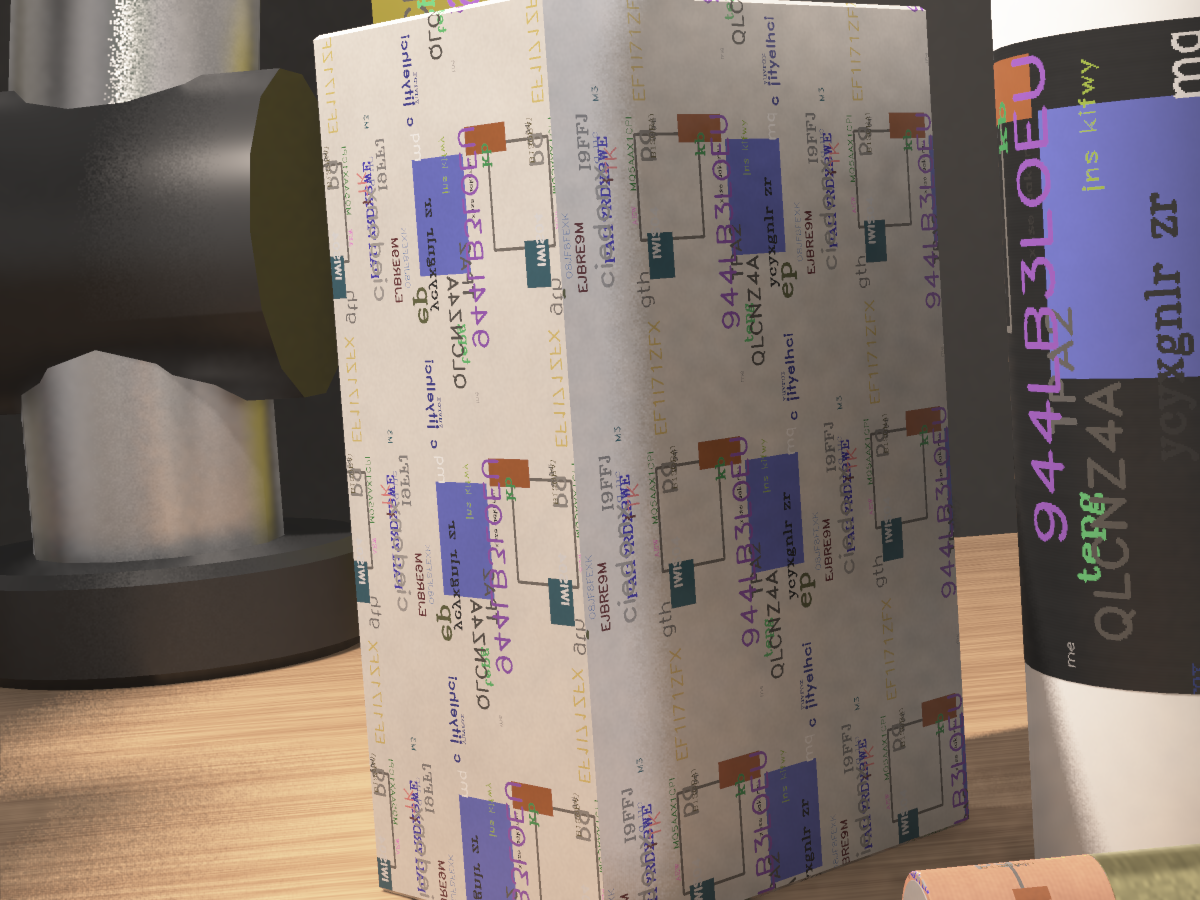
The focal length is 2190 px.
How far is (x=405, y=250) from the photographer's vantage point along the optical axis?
0.40m

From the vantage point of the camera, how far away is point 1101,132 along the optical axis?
0.36m

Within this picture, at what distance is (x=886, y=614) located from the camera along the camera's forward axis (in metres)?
0.42

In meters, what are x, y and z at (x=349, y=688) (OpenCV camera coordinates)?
(-0.072, 0.069, 0.632)

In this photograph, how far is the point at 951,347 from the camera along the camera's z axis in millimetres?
1141

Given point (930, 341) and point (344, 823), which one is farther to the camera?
point (344, 823)

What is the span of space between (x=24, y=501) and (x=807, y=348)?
77.2 centimetres

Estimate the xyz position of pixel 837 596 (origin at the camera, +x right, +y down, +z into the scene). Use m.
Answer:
(0.045, 0.028, 0.414)

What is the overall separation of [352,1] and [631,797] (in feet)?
2.58

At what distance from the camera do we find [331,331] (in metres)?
0.73

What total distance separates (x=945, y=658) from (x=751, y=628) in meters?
0.06

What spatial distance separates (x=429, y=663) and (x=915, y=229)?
0.13 meters

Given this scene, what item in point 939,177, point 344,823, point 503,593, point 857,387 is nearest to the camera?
point 503,593

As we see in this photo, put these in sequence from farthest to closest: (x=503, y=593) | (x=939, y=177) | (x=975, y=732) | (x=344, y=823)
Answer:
1. (x=939, y=177)
2. (x=975, y=732)
3. (x=344, y=823)
4. (x=503, y=593)

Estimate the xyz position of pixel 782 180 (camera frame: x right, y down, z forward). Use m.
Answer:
(0.033, -0.049, 0.401)

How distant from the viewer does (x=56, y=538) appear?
2.256ft

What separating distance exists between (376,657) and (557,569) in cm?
5.7

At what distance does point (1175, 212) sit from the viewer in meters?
0.35

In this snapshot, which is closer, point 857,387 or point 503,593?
point 503,593

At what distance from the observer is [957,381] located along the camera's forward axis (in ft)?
3.75

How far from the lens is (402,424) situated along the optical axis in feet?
1.31

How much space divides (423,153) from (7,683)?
0.34 metres

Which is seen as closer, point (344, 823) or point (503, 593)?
point (503, 593)
